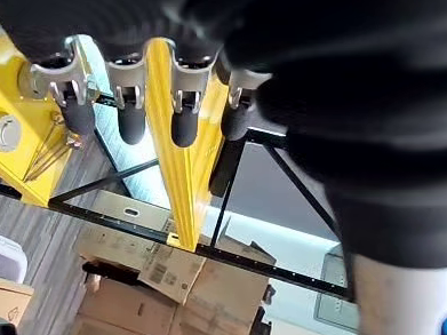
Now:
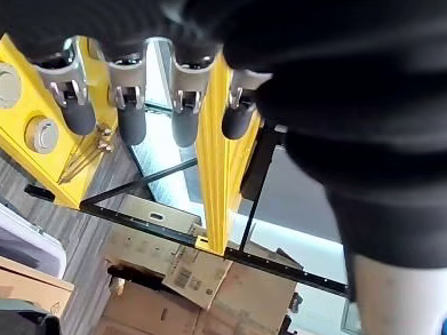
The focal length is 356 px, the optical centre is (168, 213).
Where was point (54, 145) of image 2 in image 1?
[17, 143]
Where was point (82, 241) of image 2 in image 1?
[54, 239]
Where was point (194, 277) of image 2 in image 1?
[170, 272]
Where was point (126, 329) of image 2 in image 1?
[102, 326]
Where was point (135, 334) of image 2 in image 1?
[112, 330]
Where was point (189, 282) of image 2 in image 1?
[164, 278]
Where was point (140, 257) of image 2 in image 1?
[115, 254]
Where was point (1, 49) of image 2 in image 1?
out of view
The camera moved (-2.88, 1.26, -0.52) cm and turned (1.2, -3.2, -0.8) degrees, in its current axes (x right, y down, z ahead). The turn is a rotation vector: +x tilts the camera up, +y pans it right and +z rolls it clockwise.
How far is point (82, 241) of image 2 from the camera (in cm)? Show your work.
In image 1: (54, 239)
Lens distortion: small
With the camera's turn undone = (54, 239) rotated by (-1.2, 3.2, 0.8) degrees = (75, 245)
Parallax in x = 75 - 82 = -7 px, too small to triangulate
Depth by eye ≈ 165.5 cm
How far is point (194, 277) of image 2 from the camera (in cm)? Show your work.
In image 1: (170, 272)
Lens distortion: small
With the camera's turn undone = (170, 272) rotated by (-1.2, 3.2, 0.8) degrees = (189, 280)
Parallax in x = 189 - 194 = -5 px, too small to triangulate
Depth by eye ≈ 167.6 cm
